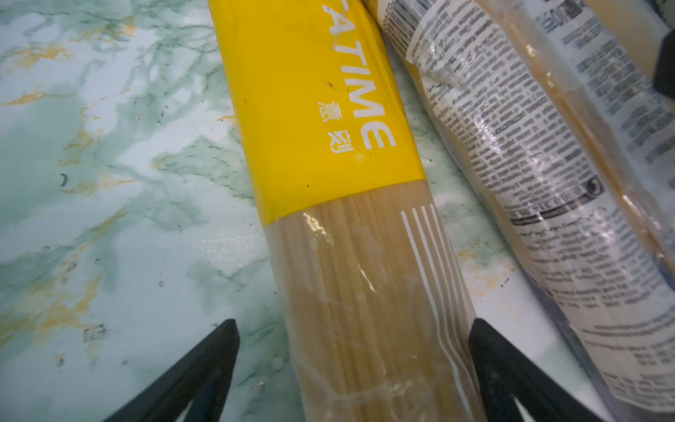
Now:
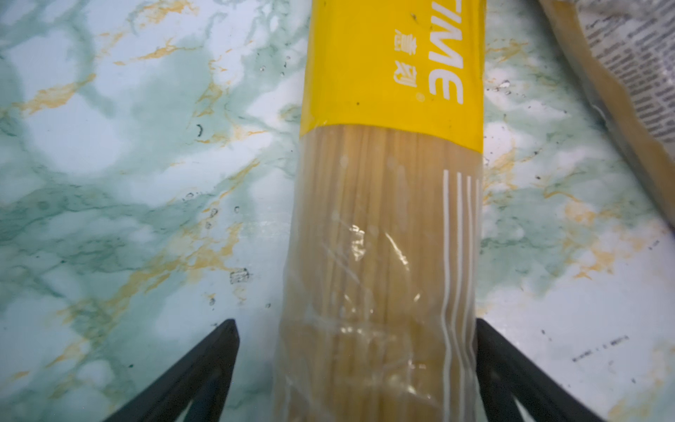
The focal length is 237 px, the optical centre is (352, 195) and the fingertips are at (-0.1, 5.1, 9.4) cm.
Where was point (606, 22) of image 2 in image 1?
[438, 88]
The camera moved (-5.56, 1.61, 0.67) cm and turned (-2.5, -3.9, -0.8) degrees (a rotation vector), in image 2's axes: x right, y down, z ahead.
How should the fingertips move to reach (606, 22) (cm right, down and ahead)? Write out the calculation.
In image 1: (438, 88)
Lens distortion: small
Corrected for the turn = (438, 88) rotated by (2.5, 3.9, 0.8) degrees = (460, 73)
Parallax in x = 460 - 606 = -146 px
Pixels from centre = 460 - 352 = 108 px
Depth = (focal length * move right - pixels from centre * move ahead) / parallax = (237 * (-5.56) - 108 * 0.67) / (-146) = (-1317.72 - 72.36) / (-146) = -1390.08 / (-146) = 9.5 cm
Right of the camera ≈ 10.3 cm
Down from the camera ≈ -6.6 cm
From the fingertips = (right, down, depth) - fingertips = (10.3, -6.6, 9.5) - (-0.1, 5.1, 9.4) = (10.4, -11.7, 0.1) cm
Between the fingers? no
